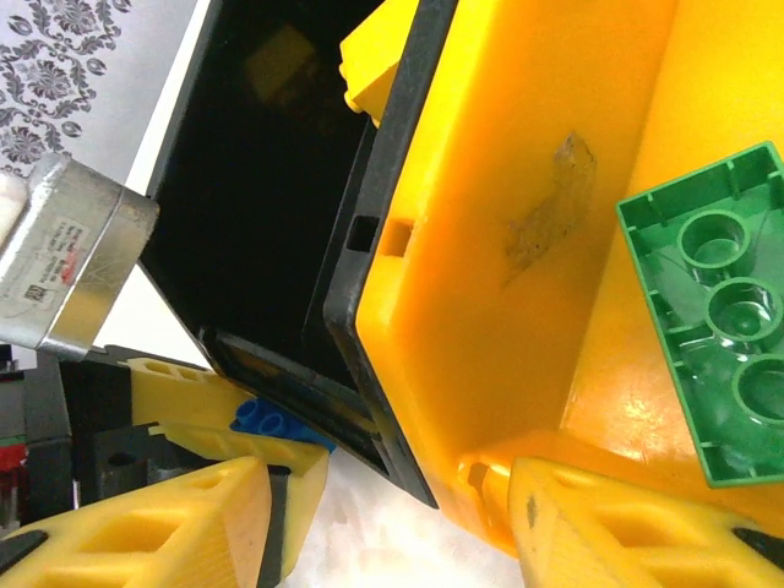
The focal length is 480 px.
Question: In the camera's view, would moving the gripper a little to the right bring it sideways nearer to the green lego near 717,319?
Answer: Yes

Question: If the image centre were the origin and the x-axis pointed left, would the green lego near 717,319's x value be positive or negative?
Answer: Negative

